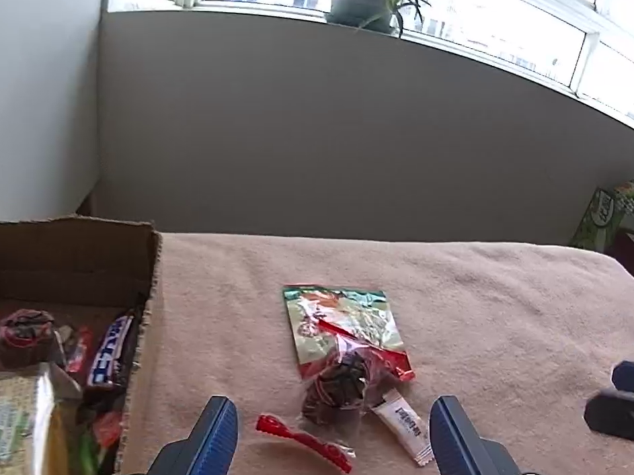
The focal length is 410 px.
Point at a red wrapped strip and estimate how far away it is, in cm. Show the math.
Location: (305, 443)
Endpoints: (258, 416), (352, 463)
Size in pixels = √((352 − 258)² + (463 − 416)²) = 105 px
Real size ≈ 5.6 cm
Distance from the camera = focal length × real size / size in pixels = 410 × 5.6 / 105 = 21.9 cm
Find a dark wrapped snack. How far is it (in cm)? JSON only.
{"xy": [335, 392], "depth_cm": 21.1}
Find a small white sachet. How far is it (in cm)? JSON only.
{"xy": [403, 429], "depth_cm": 22.9}
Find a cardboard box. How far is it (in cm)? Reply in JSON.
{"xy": [154, 281], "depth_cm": 19.4}
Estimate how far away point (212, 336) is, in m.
0.261
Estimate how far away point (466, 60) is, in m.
0.651
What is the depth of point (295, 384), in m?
0.243
